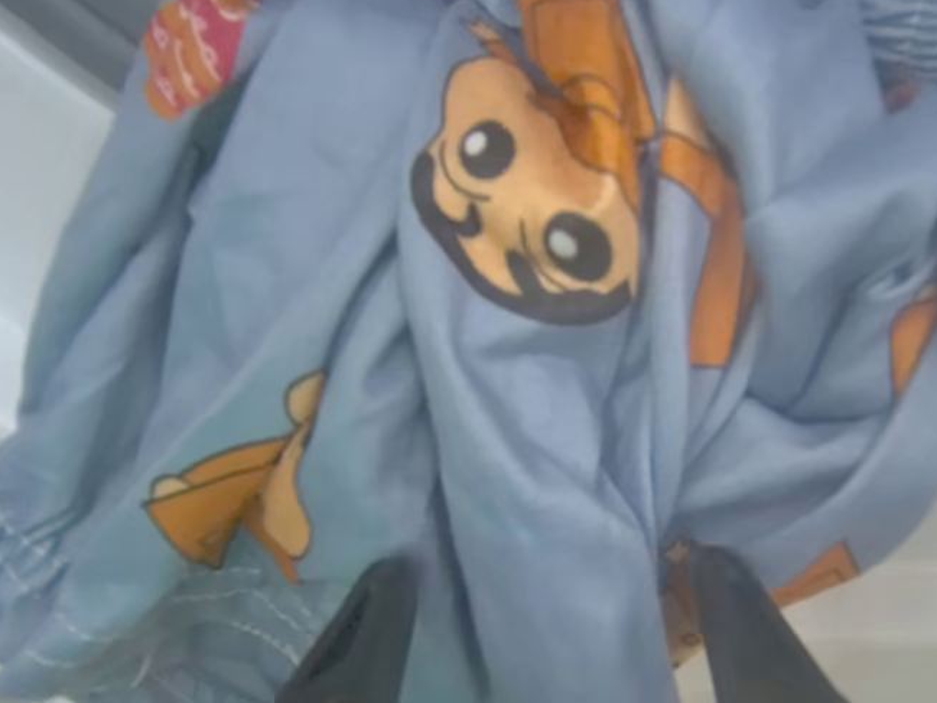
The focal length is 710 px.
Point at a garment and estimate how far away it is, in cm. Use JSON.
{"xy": [578, 256], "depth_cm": 8.0}
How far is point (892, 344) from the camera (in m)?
0.083
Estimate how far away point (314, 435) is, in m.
0.090
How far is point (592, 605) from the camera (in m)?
0.085
